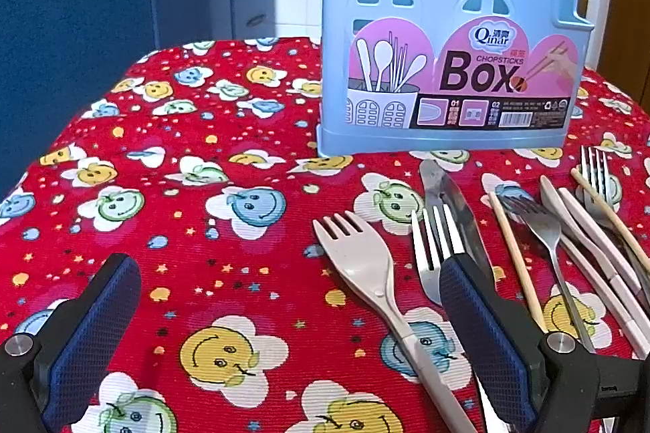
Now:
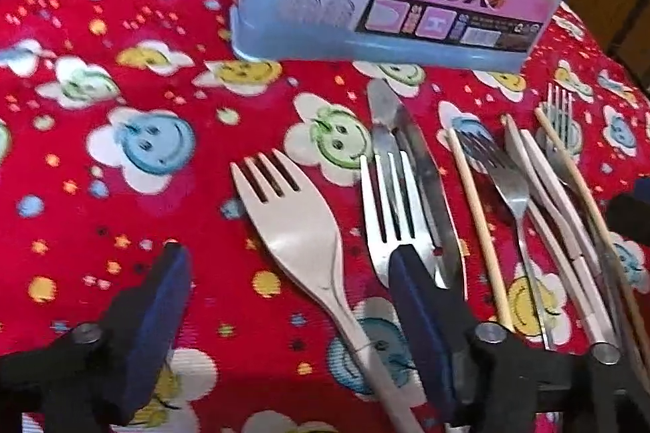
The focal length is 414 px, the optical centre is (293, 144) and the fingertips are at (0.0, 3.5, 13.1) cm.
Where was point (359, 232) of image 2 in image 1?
[411, 265]
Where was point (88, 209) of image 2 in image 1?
[203, 246]
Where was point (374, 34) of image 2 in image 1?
[424, 128]
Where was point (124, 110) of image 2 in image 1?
[232, 187]
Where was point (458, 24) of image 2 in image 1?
[493, 111]
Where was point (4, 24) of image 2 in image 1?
[133, 133]
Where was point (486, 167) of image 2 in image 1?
[524, 218]
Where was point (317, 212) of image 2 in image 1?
[375, 246]
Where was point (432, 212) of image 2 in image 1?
[470, 246]
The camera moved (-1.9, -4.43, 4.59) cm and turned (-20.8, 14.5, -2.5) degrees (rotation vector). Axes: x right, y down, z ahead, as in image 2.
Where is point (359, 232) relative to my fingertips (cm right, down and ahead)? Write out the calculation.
Same point in image 1: (411, 265)
Lens distortion: small
Corrected for the turn = (411, 265) rotated by (20.8, -14.5, 2.5) degrees = (298, 112)
Shift in y = 112 - 232 = -120 px
Pixels from centre = 112 - 144 = -32 px
Depth = (focal length * move down - pixels from centre * move ahead) / shift = (414 * (-4.43) - (-32) * 4.59) / (-120) = (-1834.02 - (-146.88)) / (-120) = -1687.14 / (-120) = 14.1 cm
Right of the camera = (x - centre x) * depth / focal length = (359 - 293) * 14.1 / 414 = 2.2 cm
Down from the camera = (y - centre y) * depth / focal length = (232 - 144) * 14.1 / 414 = 3.0 cm
From the fingertips = (right, down, depth) - fingertips = (2.2, 3.0, 14.1) - (0.0, 3.5, 13.1) = (2.2, -0.5, 1.0) cm
Between the fingers? maybe
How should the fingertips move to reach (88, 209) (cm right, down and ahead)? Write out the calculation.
Same point in image 1: (203, 246)
Lens distortion: significant, but it mostly cancels in the depth
Corrected for the turn = (203, 246) rotated by (20.8, -14.5, 2.5) degrees = (85, 88)
Shift in y = 88 - 209 = -121 px
Pixels from centre = 88 - 144 = -56 px
Depth = (focal length * move down - pixels from centre * move ahead) / shift = (414 * (-4.43) - (-56) * 4.59) / (-121) = (-1834.02 - (-257.04)) / (-121) = -1576.98 / (-121) = 13.0 cm
Right of the camera ~ -7.1 cm
Down from the camera ~ 2.2 cm
From the fingertips = (right, down, depth) - fingertips = (-7.1, 2.2, 13.0) - (0.0, 3.5, 13.1) = (-7.1, -1.3, -0.1) cm
Between the fingers? no
